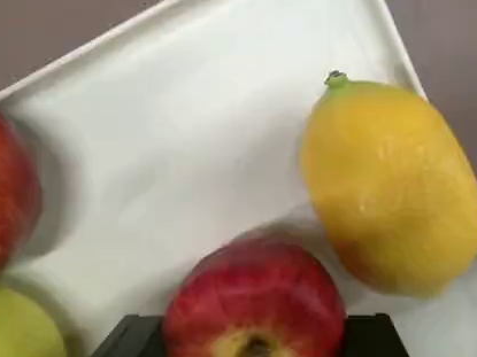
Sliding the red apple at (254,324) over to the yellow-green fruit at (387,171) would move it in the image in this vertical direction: up.
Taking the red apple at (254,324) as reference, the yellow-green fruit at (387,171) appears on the right side in the photo.
